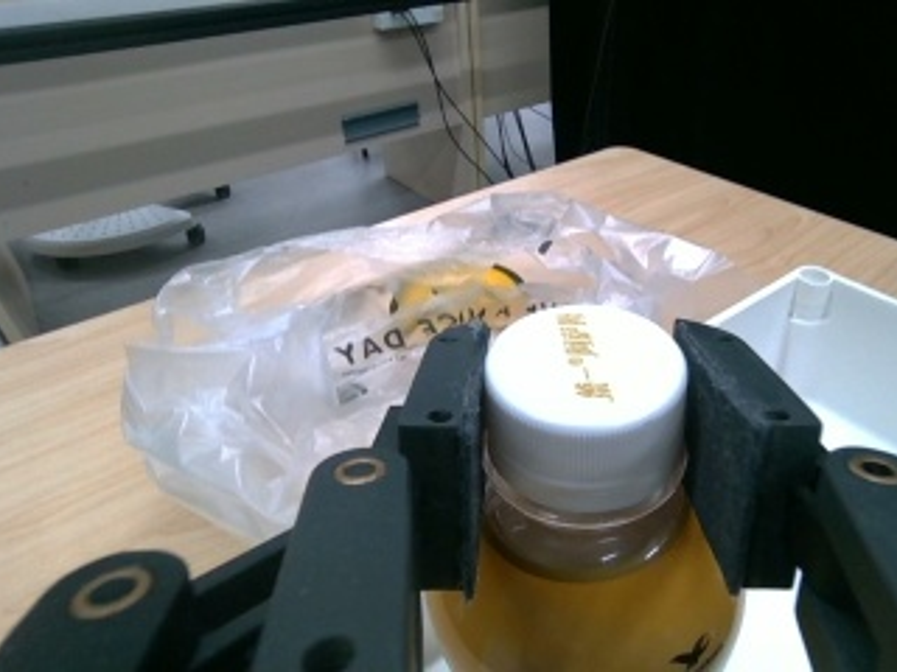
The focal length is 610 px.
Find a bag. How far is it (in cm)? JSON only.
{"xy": [273, 368], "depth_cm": 27.5}
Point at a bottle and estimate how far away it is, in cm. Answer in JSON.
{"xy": [601, 595], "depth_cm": 7.8}
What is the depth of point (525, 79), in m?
1.758
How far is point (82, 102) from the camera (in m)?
1.153
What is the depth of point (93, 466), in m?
0.332
